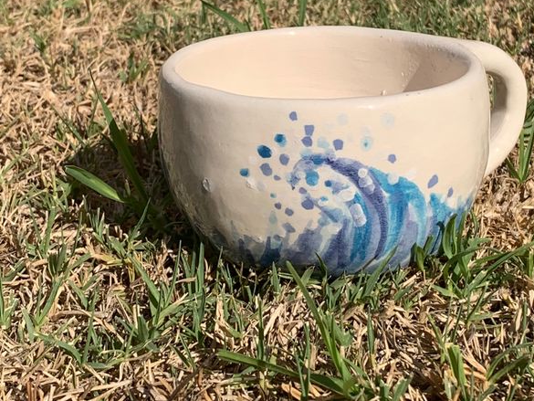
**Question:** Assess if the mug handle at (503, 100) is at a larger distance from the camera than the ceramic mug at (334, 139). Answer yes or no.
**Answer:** yes

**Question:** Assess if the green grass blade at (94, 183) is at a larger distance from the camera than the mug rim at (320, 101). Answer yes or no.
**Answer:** yes

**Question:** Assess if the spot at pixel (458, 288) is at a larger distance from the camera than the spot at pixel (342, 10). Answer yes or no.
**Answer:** no

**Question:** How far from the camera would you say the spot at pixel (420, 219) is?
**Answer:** roughly 0.451 metres

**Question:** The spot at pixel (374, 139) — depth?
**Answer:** roughly 0.434 metres

